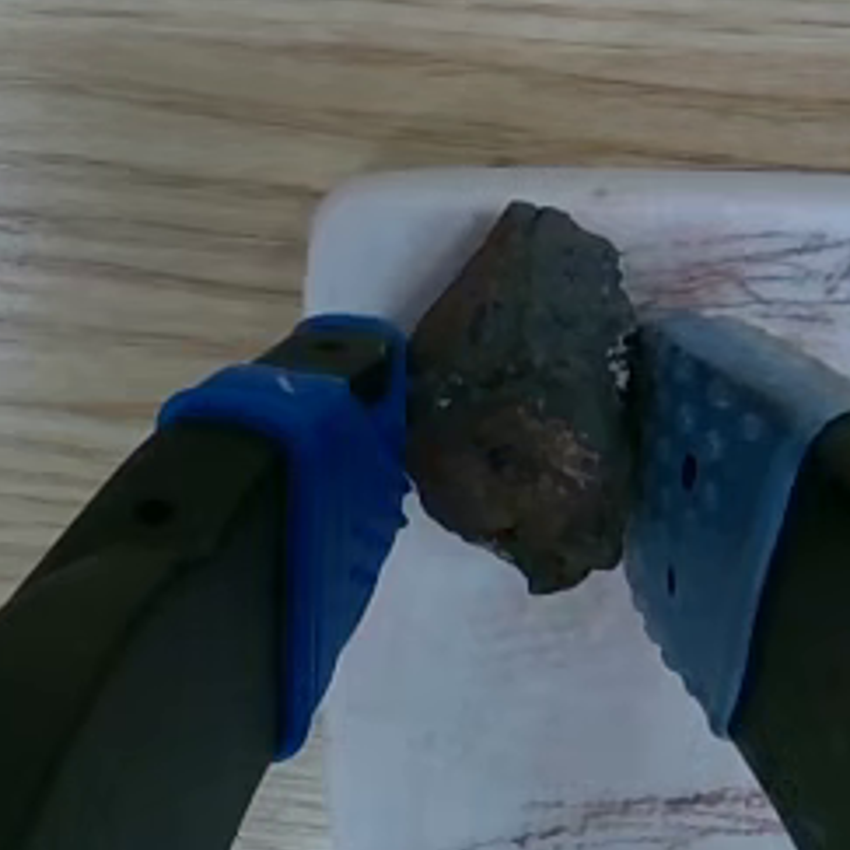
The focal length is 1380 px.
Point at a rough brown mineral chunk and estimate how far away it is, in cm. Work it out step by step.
Pixel: (515, 452)
Edges: (411, 398), (624, 398)
Size in pixels = 624 - 411 = 213 px
True size ≈ 2.0 cm
Depth = focal length × true size / size in pixels = 1380 × 2.0 / 213 = 13.0 cm
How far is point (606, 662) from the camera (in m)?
0.13
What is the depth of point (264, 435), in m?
0.11
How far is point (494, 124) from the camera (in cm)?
12.1
